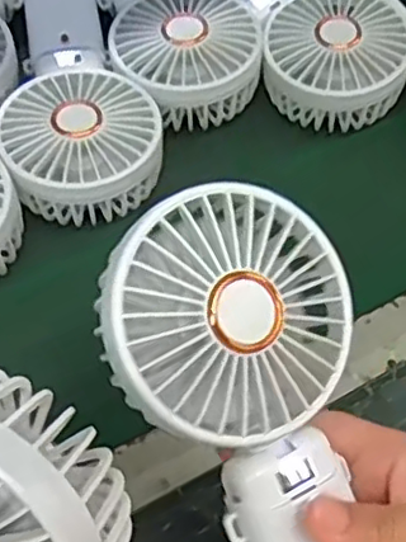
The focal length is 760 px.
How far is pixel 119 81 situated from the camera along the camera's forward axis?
1.433 feet

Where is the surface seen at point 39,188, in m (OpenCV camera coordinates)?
(-0.083, -0.041, 0.394)

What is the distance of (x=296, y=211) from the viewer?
0.877 ft

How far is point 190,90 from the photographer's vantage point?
1.414 ft

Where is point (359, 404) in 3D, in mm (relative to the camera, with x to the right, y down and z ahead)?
(78, 67, 370)

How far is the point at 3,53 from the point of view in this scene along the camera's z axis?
0.442 metres

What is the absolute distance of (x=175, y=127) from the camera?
0.453 metres

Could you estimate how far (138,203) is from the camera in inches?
16.77

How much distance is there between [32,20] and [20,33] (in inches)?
0.50

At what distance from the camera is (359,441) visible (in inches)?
10.97

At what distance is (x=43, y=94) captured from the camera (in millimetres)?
426

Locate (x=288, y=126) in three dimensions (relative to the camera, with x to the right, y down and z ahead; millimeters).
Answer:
(53, -87, 472)

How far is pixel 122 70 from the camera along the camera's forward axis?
44.1 cm
